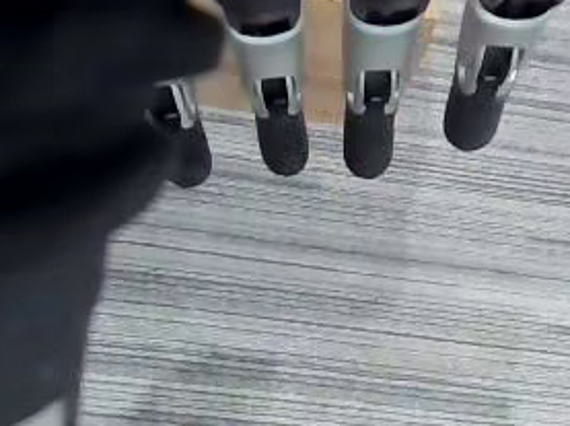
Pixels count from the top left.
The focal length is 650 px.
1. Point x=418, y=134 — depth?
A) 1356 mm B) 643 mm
B
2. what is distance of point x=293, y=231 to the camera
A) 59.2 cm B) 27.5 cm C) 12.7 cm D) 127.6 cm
A
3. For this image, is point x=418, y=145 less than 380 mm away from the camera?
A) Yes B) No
B
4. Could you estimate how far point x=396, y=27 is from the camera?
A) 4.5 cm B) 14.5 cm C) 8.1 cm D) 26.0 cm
B
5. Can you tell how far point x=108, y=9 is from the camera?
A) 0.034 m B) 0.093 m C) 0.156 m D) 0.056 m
D
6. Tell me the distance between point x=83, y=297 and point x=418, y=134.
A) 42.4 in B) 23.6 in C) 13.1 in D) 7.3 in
B
